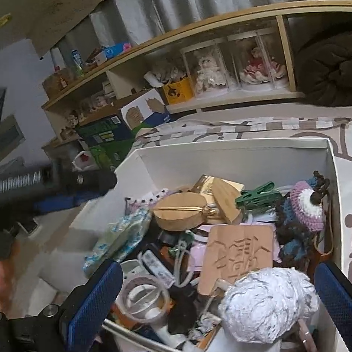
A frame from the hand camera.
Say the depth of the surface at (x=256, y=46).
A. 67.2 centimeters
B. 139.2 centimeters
A
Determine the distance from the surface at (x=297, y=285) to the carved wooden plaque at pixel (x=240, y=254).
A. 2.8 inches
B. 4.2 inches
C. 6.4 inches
A
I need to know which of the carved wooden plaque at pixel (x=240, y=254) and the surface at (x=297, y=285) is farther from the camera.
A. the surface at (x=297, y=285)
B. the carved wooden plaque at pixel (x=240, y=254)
B
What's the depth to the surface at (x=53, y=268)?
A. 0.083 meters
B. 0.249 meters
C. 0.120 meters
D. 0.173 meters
B
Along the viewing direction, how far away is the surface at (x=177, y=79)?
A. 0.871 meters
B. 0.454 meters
A
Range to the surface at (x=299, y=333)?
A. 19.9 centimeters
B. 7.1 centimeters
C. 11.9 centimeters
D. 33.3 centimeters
C
